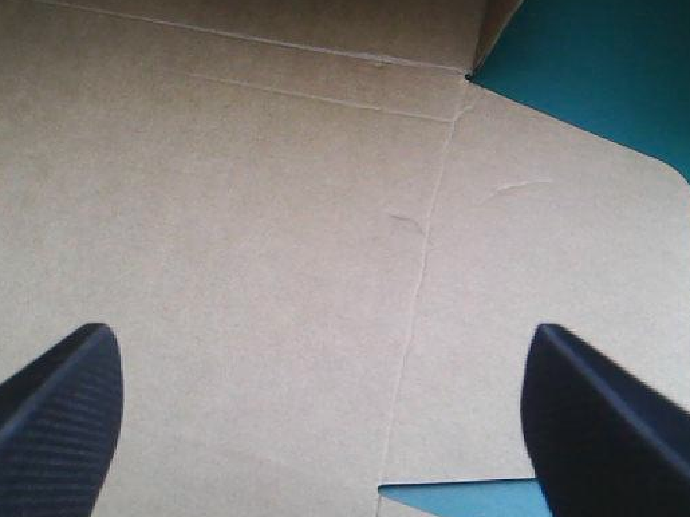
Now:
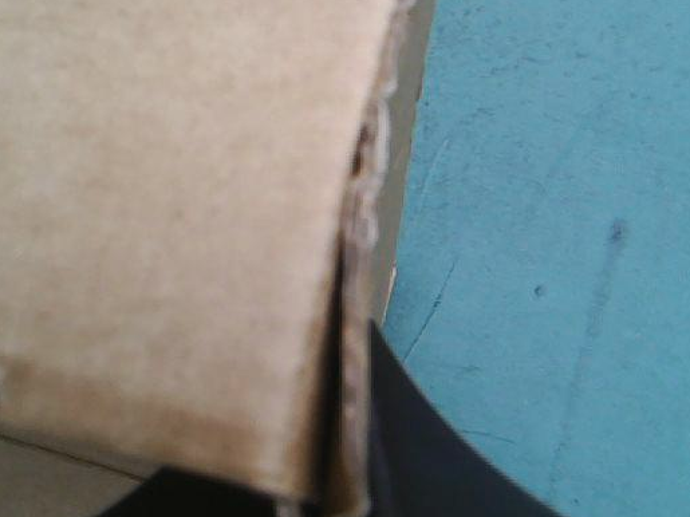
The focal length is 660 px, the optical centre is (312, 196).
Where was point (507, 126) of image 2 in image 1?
out of view
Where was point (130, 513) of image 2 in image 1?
on the gripper
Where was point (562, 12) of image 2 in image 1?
out of view
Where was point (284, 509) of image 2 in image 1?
on the gripper
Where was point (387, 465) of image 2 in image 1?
on the gripper
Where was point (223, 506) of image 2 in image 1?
on the gripper
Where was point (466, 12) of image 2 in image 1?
out of view
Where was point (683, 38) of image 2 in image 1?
out of view
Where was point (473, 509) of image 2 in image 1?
on the gripper
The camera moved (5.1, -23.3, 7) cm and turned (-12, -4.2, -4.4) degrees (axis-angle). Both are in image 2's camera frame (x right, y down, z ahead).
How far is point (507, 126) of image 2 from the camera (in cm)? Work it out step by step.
Same point in image 1: out of view, so can't triangulate
Depth by eye ≈ 26.3 cm
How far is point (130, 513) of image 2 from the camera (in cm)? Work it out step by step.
Same point in image 1: it moves with the camera, so can't triangulate
Depth by eye ≈ 6.5 cm
